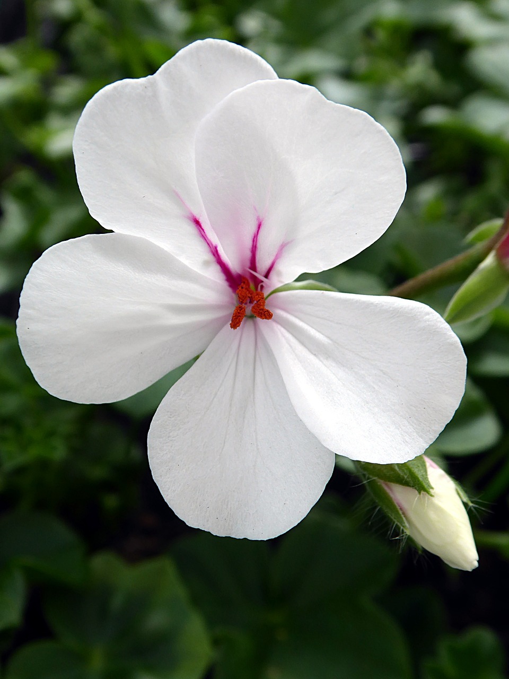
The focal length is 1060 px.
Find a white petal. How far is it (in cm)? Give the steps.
Location: (157, 145)
Edge pixels: (118, 231), (210, 39)
Apparent size = sqrt((210 - 118)^2 + (231 - 39)^2) = 213 px
Actual size: about 2.0 cm
Distance from the camera = focal length * actual size / apparent size = 1060 * 2.0 / 213 = 10.0 cm
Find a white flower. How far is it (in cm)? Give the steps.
Location: (184, 284)
Edge pixels: (160, 70), (313, 502)
Apparent size = sqrt((313 - 160)^2 + (502 - 70)^2) = 458 px
Actual size: about 4.4 cm
Distance from the camera = focal length * actual size / apparent size = 1060 * 4.4 / 458 = 10.2 cm
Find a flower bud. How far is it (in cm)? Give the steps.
Location: (438, 519)
Edge pixels: (397, 484), (472, 569)
Apparent size = sqrt((472 - 397)^2 + (569 - 484)^2) = 113 px
Actual size: about 1.1 cm
Distance from the camera = focal length * actual size / apparent size = 1060 * 1.1 / 113 = 10.3 cm
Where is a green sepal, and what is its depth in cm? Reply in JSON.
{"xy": [401, 474], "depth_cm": 10.7}
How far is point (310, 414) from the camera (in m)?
0.102
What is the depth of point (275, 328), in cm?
10.9
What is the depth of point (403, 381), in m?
0.099
